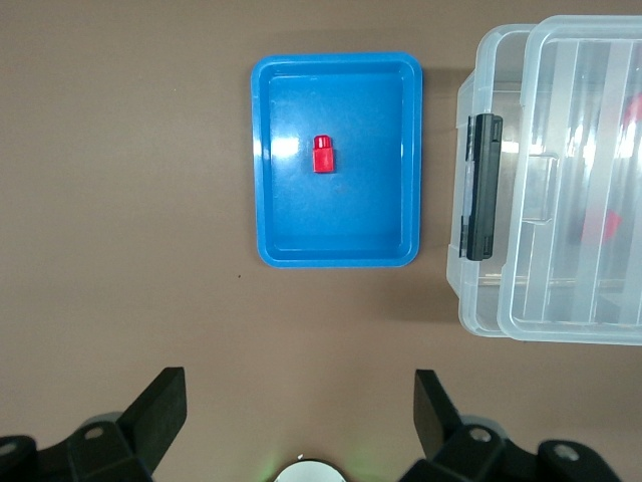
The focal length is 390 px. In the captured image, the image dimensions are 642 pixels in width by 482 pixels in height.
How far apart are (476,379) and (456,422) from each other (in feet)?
2.160

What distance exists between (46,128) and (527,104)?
0.724m

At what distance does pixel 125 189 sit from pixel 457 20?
1.983 ft

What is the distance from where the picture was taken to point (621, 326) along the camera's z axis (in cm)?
53.2

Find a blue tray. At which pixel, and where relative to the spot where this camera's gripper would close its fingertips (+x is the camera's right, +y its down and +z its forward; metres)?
(266, 201), offset (-0.084, -0.134, 0.474)

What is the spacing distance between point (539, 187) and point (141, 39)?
2.256ft

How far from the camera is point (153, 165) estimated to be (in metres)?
0.649

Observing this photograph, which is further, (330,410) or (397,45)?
(330,410)

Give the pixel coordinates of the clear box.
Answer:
(471,291)

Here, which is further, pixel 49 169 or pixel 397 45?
pixel 49 169

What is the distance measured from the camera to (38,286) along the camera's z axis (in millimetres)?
688

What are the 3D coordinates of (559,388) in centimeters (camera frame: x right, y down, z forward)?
(42.7, 25.9, 70.0)

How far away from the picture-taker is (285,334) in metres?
0.694

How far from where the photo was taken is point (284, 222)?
26.01 inches

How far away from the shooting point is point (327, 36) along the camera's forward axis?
609mm

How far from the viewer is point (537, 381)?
69.8 cm

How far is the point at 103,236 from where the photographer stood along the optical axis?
671 millimetres

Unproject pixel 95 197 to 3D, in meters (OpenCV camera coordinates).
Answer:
(-0.390, -0.082, 0.660)

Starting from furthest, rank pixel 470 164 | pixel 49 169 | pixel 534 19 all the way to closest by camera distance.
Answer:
pixel 49 169
pixel 534 19
pixel 470 164
